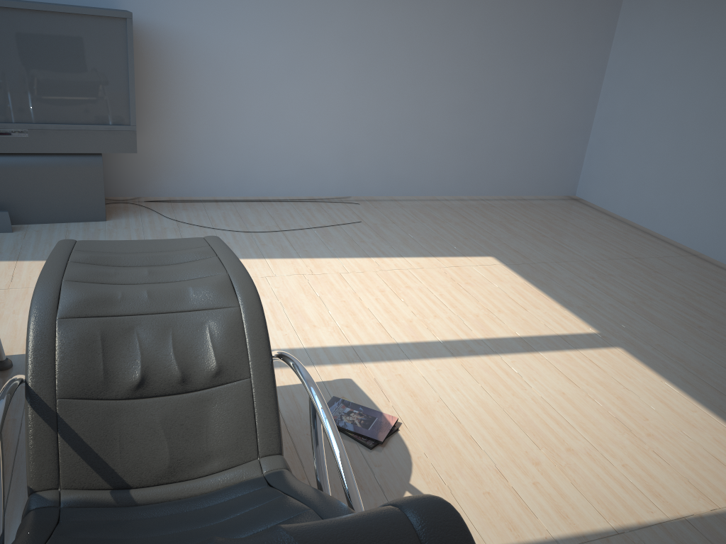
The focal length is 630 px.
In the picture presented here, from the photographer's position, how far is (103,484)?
1728mm

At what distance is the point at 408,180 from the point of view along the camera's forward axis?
5899mm

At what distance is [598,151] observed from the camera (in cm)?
633

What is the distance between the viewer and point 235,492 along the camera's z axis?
5.62 ft

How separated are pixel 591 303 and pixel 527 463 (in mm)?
1888

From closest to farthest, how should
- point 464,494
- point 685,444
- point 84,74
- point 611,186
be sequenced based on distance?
point 464,494
point 685,444
point 84,74
point 611,186

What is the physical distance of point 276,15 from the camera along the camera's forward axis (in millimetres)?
4912

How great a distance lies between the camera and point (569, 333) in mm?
3693

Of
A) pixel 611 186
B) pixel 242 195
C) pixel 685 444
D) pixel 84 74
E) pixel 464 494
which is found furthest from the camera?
pixel 611 186

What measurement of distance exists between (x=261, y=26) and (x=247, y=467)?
3.98 metres

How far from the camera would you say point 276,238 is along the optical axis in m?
4.66

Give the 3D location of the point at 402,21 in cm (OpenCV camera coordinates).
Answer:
(33, -211, 528)

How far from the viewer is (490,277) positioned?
439 cm

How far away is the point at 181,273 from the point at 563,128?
5.04 meters

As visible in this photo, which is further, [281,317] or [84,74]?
[84,74]

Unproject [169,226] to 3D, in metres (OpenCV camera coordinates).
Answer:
(-1.44, -0.34, 4.65)

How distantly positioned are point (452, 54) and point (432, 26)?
1.02 ft

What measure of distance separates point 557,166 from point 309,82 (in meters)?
2.78

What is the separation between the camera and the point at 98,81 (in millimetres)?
4287

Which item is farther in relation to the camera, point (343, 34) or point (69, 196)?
point (343, 34)

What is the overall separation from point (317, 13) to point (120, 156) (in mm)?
1926

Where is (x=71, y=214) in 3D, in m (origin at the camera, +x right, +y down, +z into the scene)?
(-2.08, -0.41, 4.49)

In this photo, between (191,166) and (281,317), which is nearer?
(281,317)
